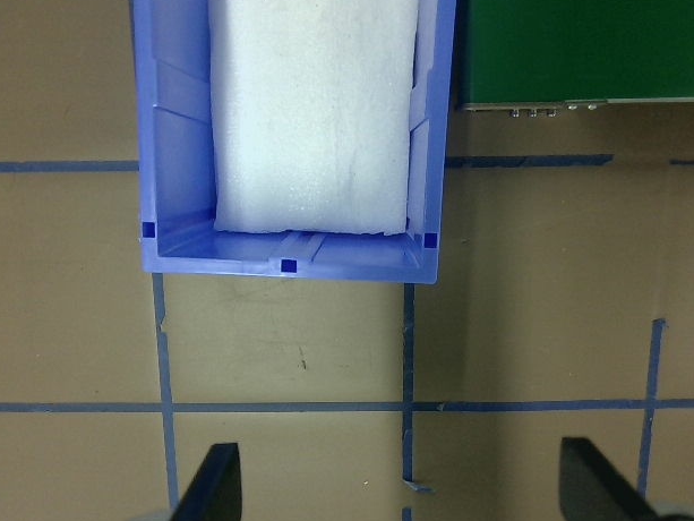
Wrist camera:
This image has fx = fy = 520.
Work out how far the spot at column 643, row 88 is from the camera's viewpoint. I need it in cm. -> About 39.3 centimetres.
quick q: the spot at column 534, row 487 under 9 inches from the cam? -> no
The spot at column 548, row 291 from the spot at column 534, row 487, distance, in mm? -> It comes to 208 millimetres.
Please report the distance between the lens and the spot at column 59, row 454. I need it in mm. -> 543 millimetres from the camera.
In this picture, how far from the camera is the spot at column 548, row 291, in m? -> 0.498 metres, roughly.
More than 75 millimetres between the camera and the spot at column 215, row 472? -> yes
